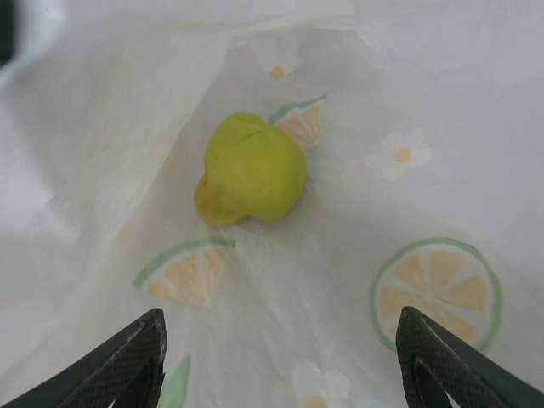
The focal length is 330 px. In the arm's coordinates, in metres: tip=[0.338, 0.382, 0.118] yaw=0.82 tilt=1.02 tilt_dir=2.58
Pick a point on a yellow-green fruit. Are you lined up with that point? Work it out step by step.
Yellow-green fruit: at (252, 168)
Spot straight below the gripper: (339, 361)
Error right in the image ~ -0.041 m
Error up in the image ~ 0.114 m
Image right, in the arm's axes = (cos(yaw), sin(yaw)) = (cos(0.82), sin(0.82)) = (0.682, 0.731)
Image up, in the arm's axes = (-sin(yaw), cos(yaw)) = (-0.731, 0.682)
Move = error right * image right + error up * image up = -0.041 * (0.682, 0.731) + 0.114 * (-0.731, 0.682) = (-0.111, 0.048) m
New position = tip + move = (0.338, 0.382) + (-0.111, 0.048) = (0.227, 0.430) m
Distance to move = sqrt((-0.111)**2 + 0.048**2) = 0.121 m
Lined up (within 0.02 m)? 0.121 >= 0.02, so no
